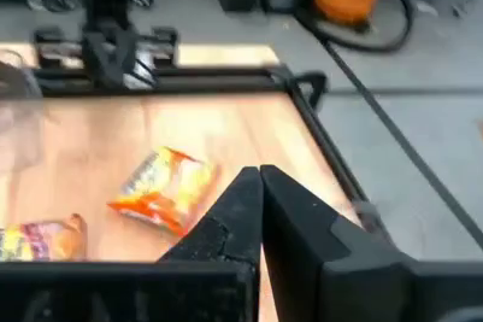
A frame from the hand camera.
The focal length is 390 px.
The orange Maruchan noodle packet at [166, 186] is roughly 98 mm across.
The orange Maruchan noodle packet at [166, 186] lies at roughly 532 mm from the camera.
